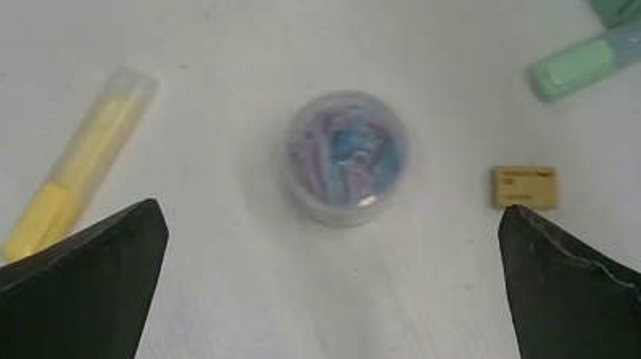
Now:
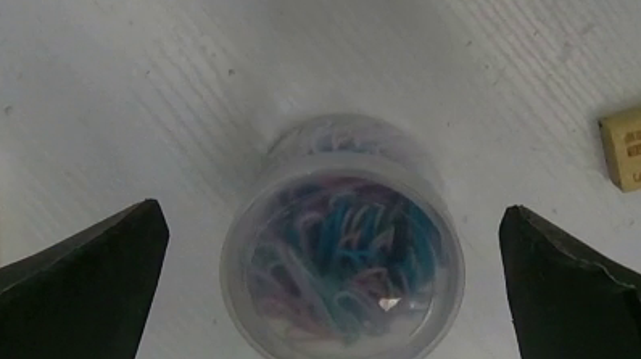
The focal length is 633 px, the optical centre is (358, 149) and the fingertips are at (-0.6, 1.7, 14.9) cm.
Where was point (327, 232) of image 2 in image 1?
[344, 134]
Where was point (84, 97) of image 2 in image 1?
[226, 72]
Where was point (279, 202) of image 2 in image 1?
[322, 115]
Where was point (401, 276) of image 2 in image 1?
[375, 169]
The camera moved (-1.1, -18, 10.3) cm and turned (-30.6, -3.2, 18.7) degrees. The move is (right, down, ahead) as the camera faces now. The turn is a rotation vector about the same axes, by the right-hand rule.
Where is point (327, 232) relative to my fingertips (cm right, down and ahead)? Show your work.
In image 1: (344, 134)
Lens distortion: small
Without the rotation = (344, 134) rotated by (30.6, 3.2, -18.7) degrees = (313, -238)
Disparity in y = -238 - 232 = -470 px
Pixels from centre = -238 - 149 = -387 px
Depth = (focal length * move down - pixels from centre * move ahead) / disparity = (633 * (-18) - (-387) * 10.3) / (-470) = (-11394 - (-3986.1)) / (-470) = -7407.9 / (-470) = 15.8 cm
Right of the camera = (x - centre x) * depth / focal length = (327 - 358) * 15.8 / 633 = -0.8 cm
Down from the camera = (y - centre y) * depth / focal length = (232 - 149) * 15.8 / 633 = 2.1 cm
From the fingertips = (right, down, depth) - fingertips = (-0.8, 2.1, 15.8) - (-0.6, 1.7, 14.9) = (-0.2, 0.4, 0.9) cm
Would closing now pinch that exact spot? yes
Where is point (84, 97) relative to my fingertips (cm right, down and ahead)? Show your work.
In image 1: (226, 72)
Lens distortion: small
Without the rotation = (226, 72) rotated by (30.6, 3.2, -18.7) degrees = (153, -268)
Disparity in y = -268 - 97 = -365 px
Pixels from centre = -268 - 149 = -417 px
Depth = (focal length * move down - pixels from centre * move ahead) / disparity = (633 * (-18) - (-417) * 10.3) / (-365) = (-11394 - (-4295.1)) / (-365) = -7098.9 / (-365) = 19.4 cm
Right of the camera = (x - centre x) * depth / focal length = (84 - 358) * 19.4 / 633 = -8.4 cm
Down from the camera = (y - centre y) * depth / focal length = (97 - 149) * 19.4 / 633 = -1.6 cm
From the fingertips = (right, down, depth) - fingertips = (-8.4, -1.6, 19.4) - (-0.6, 1.7, 14.9) = (-7.8, -3.3, 4.5) cm
Would closing now pinch that exact spot? no
